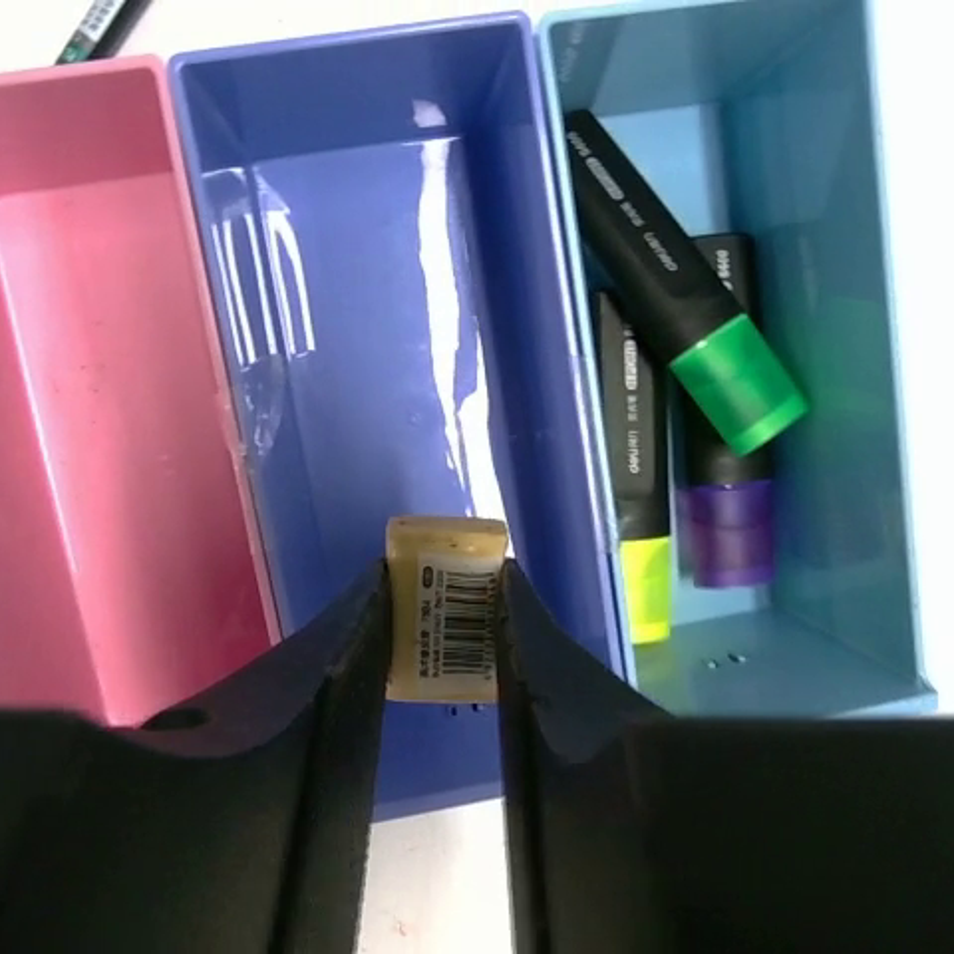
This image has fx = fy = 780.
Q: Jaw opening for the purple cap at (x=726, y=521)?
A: around 0.025 m
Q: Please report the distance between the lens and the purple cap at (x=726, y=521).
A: around 0.233 m
